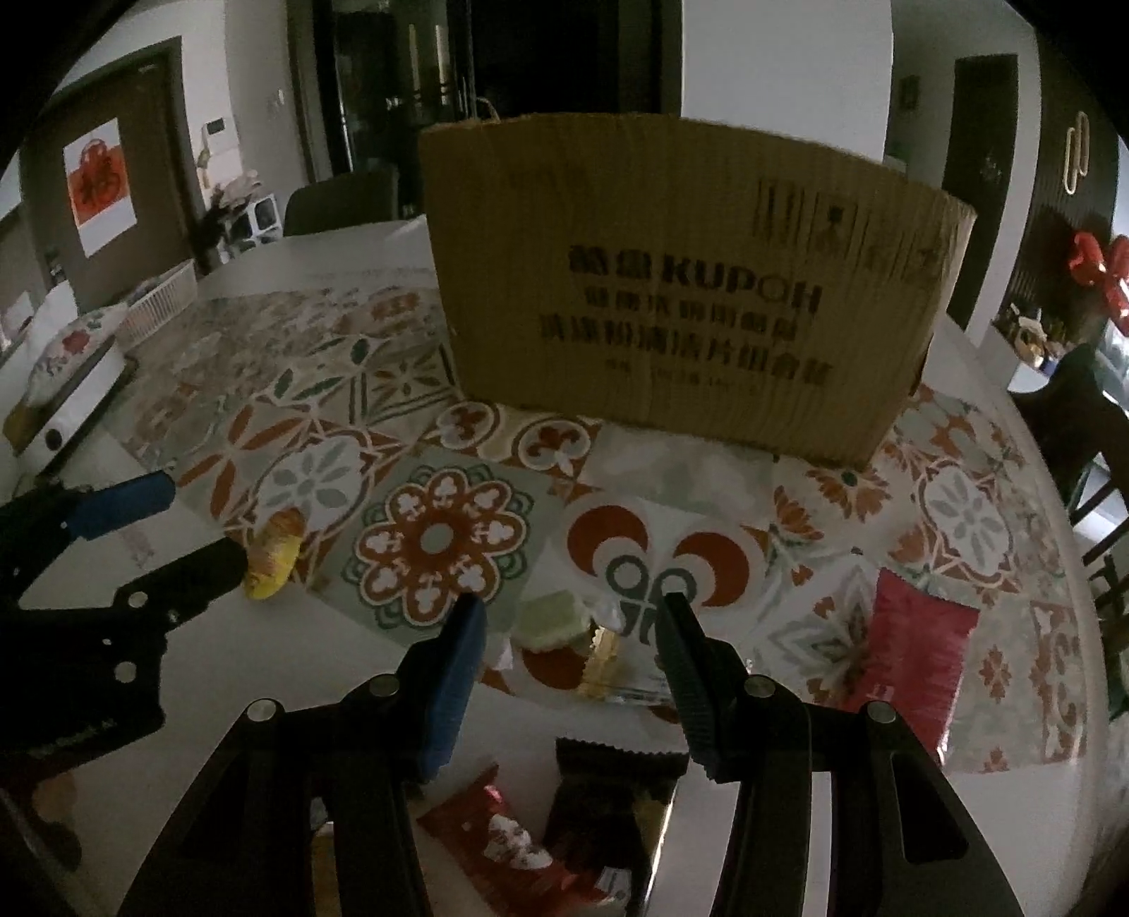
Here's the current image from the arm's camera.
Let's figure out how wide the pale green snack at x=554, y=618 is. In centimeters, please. ~2.8 cm
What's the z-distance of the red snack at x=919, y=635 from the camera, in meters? ~0.114 m
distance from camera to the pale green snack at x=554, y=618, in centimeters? ~14.4 cm
